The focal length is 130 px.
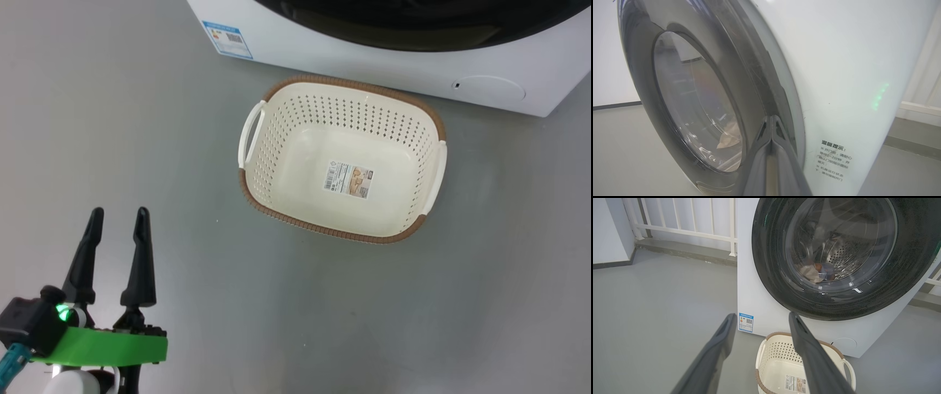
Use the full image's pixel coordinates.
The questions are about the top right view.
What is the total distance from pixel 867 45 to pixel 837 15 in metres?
0.023

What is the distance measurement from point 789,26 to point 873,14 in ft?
0.143

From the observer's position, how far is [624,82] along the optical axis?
1.133m

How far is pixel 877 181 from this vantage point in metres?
0.559

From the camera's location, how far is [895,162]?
641 millimetres

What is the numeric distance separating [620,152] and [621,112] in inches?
25.05

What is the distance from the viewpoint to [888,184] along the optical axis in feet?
1.783

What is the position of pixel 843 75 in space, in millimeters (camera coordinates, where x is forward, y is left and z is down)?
(79, -46, -13)

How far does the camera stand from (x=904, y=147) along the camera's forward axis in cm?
67.7

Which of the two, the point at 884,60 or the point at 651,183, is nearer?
the point at 884,60

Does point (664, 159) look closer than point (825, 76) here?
No

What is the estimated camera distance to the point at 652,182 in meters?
0.569

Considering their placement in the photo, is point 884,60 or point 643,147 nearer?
point 884,60

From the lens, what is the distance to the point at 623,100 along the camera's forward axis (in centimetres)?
118.1

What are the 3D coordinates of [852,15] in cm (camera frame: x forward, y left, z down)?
(6.6, -4.4, -4.2)

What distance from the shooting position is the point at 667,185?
1.833ft

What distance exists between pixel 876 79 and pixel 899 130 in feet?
3.202
